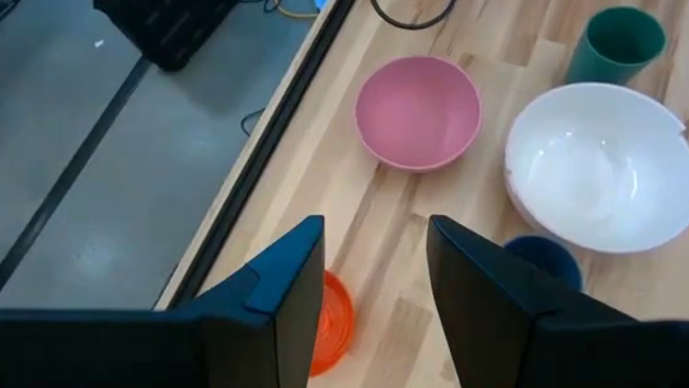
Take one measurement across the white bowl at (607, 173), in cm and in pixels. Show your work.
True size ~ 17.3 cm
Edge pixels: (578, 245), (633, 90)
Apparent size = sqrt((633 - 578)**2 + (245 - 90)**2) = 164 px
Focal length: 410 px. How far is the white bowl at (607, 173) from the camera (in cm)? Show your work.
Distance from the camera = focal length * true size / apparent size = 410 * 17.3 / 164 = 43.2 cm
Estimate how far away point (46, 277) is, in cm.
146.4
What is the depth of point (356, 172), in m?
0.544
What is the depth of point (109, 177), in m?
1.562
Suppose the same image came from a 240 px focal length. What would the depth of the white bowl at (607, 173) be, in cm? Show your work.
Distance from the camera = focal length * true size / apparent size = 240 * 17.3 / 164 = 25.3 cm
